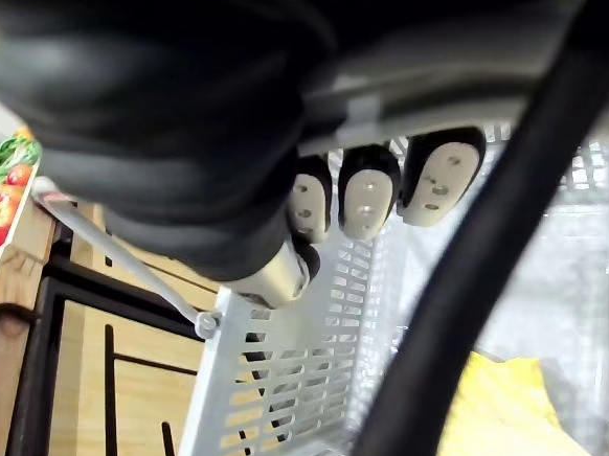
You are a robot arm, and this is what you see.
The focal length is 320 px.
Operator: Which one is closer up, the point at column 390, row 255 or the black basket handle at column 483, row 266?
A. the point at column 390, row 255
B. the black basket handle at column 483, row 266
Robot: B. the black basket handle at column 483, row 266
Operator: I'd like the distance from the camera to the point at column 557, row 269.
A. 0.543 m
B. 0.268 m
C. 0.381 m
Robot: B. 0.268 m
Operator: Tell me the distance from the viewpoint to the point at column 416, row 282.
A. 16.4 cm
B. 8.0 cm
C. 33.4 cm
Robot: C. 33.4 cm
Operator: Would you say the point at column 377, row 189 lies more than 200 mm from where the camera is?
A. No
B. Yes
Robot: A. No
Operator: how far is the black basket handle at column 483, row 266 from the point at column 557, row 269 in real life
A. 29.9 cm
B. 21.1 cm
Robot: A. 29.9 cm
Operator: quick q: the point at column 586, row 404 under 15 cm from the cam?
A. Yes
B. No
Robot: B. No
